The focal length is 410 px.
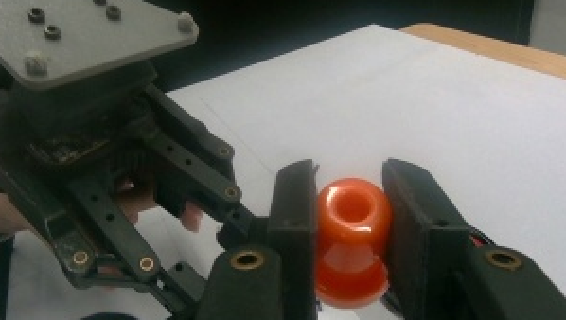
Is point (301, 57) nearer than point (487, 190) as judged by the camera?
No

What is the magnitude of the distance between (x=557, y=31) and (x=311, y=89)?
1.48 metres

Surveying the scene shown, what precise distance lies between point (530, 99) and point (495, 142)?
0.09m

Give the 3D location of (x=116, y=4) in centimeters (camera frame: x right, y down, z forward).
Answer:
(-5.4, -5.0, 13.9)

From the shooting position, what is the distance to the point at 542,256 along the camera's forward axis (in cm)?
22.3

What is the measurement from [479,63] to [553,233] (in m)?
0.27

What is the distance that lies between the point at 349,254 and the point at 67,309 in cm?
23.6

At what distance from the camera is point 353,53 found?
1.743 feet

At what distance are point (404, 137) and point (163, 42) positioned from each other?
25.8 cm

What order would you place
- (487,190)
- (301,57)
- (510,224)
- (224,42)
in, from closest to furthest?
1. (510,224)
2. (487,190)
3. (301,57)
4. (224,42)

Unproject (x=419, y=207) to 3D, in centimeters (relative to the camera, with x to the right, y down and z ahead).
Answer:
(2.7, 0.9, 7.8)

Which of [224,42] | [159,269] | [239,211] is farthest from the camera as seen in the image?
[224,42]

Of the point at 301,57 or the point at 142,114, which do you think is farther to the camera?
the point at 301,57

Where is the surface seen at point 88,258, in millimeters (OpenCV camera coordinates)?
(-69, 35, 150)

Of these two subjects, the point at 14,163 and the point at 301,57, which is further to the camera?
the point at 301,57

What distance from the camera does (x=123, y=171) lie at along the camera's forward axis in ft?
0.60

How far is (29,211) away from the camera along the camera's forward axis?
0.506 ft

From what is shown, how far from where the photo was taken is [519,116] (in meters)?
0.35

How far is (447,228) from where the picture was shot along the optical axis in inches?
2.78

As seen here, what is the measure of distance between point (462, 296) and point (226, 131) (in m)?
0.36

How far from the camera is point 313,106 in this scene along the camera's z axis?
429 millimetres

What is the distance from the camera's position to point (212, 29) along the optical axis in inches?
28.15

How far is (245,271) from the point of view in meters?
0.07
